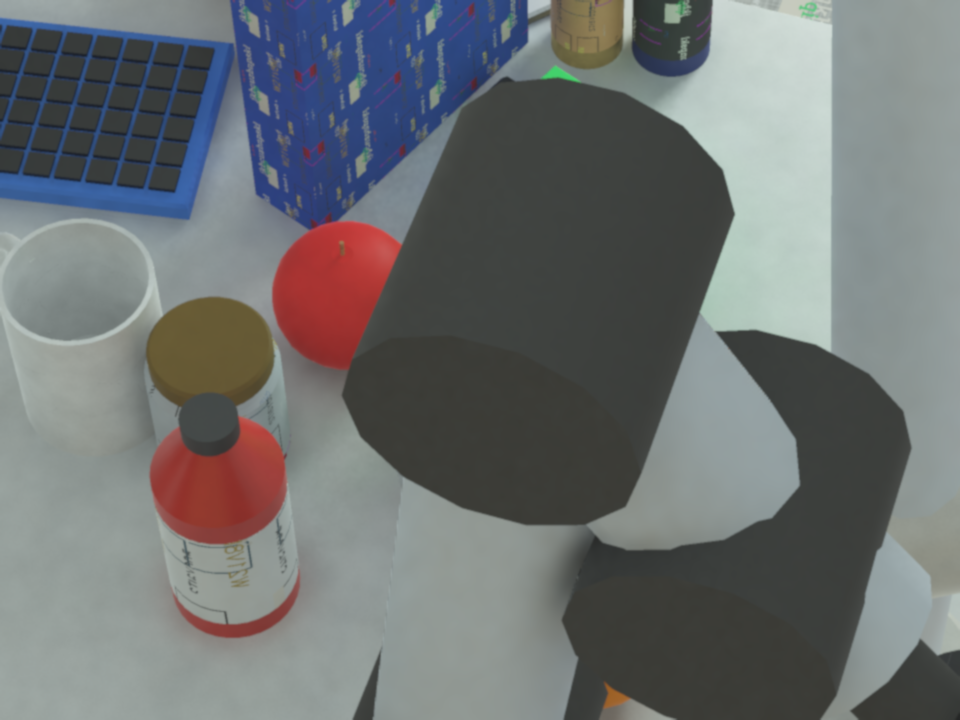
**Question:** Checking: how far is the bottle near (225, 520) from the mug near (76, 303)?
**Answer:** approx. 0.8 feet

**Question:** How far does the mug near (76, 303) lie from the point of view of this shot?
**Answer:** approx. 5.6 feet

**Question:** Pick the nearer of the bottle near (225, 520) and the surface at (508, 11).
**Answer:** the bottle near (225, 520)

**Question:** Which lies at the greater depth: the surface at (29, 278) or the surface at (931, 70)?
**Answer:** the surface at (29, 278)

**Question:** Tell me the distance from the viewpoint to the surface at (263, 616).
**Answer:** approx. 5.3 feet

